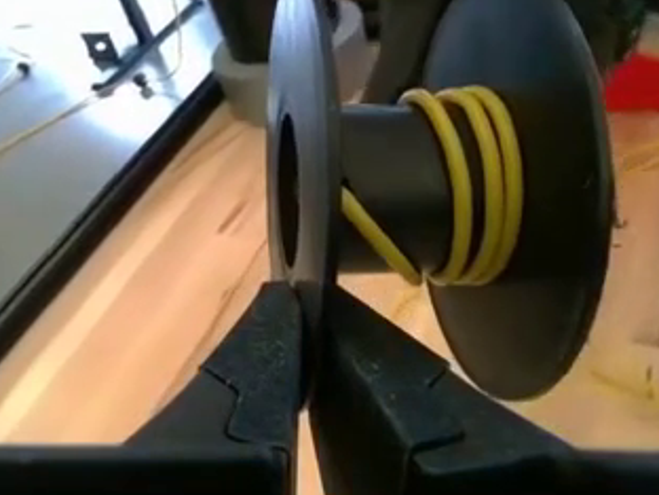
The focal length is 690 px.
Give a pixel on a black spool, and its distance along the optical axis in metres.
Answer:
(429,176), 0.118 metres

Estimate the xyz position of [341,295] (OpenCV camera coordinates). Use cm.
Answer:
(0.1, 0.6, 9.7)

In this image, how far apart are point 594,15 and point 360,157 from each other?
8.9 centimetres

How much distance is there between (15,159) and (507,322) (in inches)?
102.13

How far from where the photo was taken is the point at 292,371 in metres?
0.075

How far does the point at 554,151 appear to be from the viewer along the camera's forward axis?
0.368ft

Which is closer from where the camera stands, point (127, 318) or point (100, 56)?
point (127, 318)

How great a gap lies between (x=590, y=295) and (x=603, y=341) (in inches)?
10.54

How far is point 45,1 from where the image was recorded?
355.6 cm

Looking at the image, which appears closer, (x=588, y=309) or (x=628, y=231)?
(x=588, y=309)

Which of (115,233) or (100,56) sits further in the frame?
(100,56)

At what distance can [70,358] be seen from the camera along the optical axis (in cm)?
43.3

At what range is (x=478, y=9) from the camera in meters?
0.133

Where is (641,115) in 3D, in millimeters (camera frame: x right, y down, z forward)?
(199, -87, 472)

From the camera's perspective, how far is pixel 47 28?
135.05 inches

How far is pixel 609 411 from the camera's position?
328 mm

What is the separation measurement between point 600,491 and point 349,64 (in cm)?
55.6

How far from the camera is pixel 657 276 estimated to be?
0.376 metres
